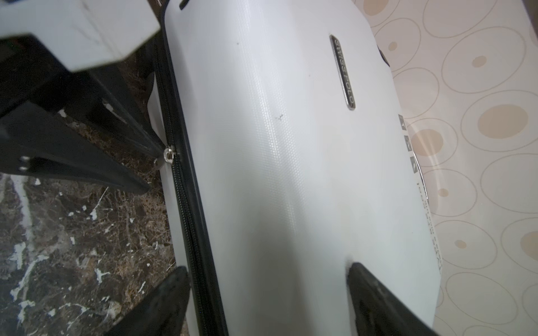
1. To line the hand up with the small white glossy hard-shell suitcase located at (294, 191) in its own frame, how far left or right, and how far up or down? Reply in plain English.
The gripper should go 1.2 cm to the right and 3.6 cm up.
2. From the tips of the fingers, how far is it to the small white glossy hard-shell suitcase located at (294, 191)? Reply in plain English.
approx 4.1 cm
